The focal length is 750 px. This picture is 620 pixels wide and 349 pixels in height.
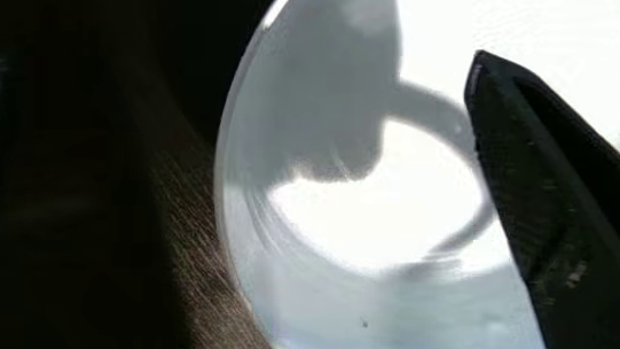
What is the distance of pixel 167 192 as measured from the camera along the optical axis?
0.622 ft

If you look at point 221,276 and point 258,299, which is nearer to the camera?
point 258,299

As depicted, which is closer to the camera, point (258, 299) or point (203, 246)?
point (258, 299)

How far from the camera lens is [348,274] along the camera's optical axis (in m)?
0.204

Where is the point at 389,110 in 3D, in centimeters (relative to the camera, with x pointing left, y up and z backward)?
(-1.9, 1.6, -19.5)

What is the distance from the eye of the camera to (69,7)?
0.167 meters

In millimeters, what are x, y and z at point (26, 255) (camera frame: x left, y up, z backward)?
(73, -21, -186)

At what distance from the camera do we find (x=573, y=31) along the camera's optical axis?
0.198m

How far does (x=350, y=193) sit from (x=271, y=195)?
22mm

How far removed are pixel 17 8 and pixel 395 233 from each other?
4.47 inches

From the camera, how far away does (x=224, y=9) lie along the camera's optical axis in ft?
0.580

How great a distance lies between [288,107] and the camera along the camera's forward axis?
0.610 feet

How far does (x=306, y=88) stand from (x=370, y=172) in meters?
0.029

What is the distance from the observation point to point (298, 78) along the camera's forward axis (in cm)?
18.4

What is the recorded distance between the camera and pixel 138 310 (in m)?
0.200

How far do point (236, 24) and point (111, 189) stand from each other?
0.171 ft

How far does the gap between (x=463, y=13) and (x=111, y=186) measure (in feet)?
0.319

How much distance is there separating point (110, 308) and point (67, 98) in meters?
0.059

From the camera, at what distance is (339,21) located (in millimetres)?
181

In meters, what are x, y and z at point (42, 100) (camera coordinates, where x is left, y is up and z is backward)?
(0.065, 0.018, -0.173)
